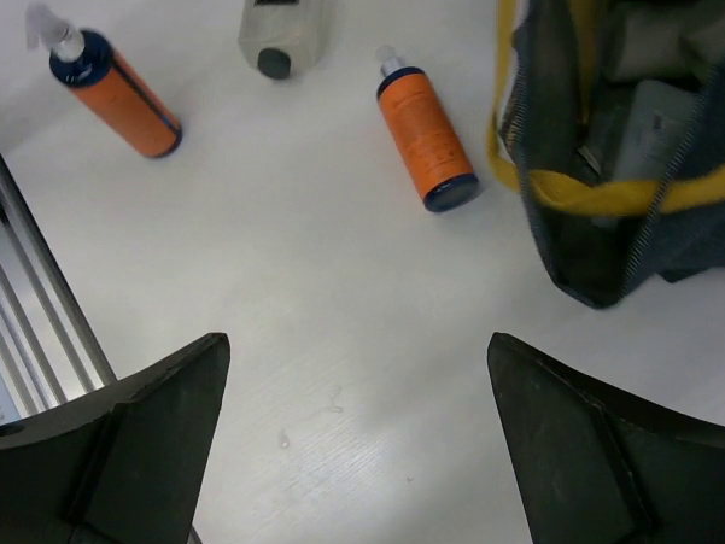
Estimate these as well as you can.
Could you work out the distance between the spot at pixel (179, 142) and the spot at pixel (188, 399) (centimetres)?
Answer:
approx. 46.5 cm
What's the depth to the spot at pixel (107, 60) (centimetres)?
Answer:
approx. 39.5 cm
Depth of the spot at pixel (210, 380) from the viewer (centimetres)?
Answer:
approx. 13.4 cm
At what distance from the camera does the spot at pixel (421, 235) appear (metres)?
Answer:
approx. 0.466 m
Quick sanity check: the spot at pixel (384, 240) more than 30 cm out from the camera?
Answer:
yes
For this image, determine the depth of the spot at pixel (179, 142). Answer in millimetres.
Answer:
approx. 518 mm
